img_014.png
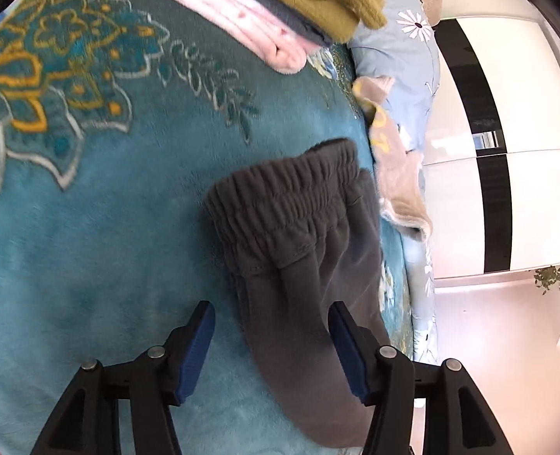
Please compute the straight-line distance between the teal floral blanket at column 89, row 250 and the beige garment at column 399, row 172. It's about 611 mm.
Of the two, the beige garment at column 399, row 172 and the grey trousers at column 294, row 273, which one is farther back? The beige garment, I'd say.
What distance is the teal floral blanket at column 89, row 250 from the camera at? Its depth is about 73 mm.
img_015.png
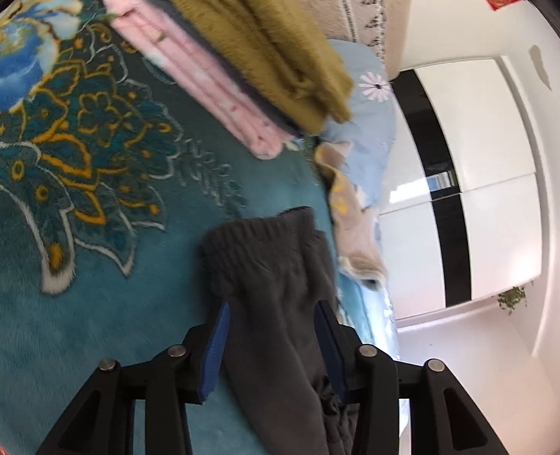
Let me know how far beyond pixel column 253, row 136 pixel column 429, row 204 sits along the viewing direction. 1290 mm behind.
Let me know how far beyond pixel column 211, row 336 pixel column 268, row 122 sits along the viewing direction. 201 mm.
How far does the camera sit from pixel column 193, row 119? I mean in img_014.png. It's 126 mm away.
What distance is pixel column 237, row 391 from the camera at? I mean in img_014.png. Roughly 120 mm.
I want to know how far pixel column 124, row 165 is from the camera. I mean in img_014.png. 90 mm from the camera.
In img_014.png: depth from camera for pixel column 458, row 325 2072 mm from the camera.
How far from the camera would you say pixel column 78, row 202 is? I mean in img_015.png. Roughly 92 mm from the viewpoint.
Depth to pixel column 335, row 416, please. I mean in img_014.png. Its depth is about 136 mm.
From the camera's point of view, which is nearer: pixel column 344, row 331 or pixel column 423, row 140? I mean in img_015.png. It looks like pixel column 344, row 331 is nearer.
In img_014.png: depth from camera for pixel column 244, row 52 Depth: 183 mm.
